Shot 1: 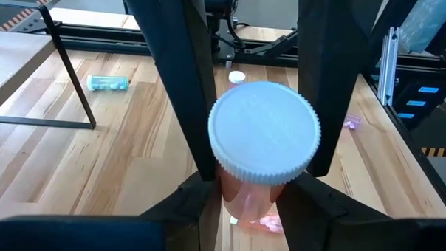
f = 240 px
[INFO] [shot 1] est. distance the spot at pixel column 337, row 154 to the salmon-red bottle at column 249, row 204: 32.9 centimetres
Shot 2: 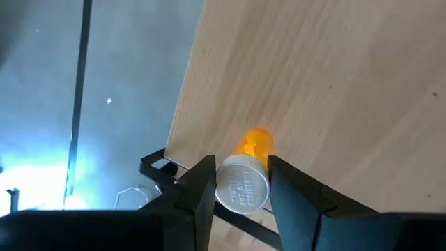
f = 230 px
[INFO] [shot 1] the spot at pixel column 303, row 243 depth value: 7.3 centimetres
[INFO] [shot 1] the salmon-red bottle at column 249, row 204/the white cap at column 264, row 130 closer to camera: the white cap
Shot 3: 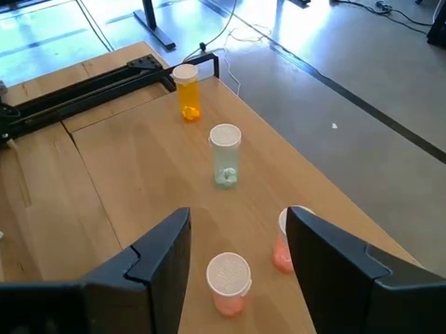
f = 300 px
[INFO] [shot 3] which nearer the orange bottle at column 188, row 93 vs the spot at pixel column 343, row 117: the orange bottle at column 188, row 93
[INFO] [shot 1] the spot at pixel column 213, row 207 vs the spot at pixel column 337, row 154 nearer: the spot at pixel column 213, row 207
